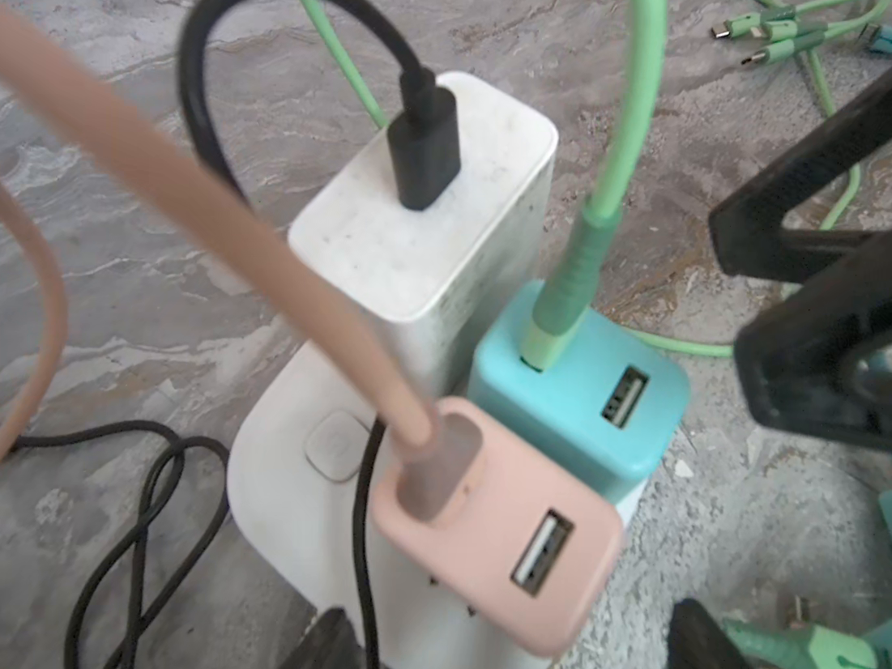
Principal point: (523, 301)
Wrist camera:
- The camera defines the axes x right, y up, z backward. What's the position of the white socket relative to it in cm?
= (-5.4, -4.1, -13.7)
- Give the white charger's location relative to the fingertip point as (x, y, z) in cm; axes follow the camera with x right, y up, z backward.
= (-1.6, 6.7, -0.9)
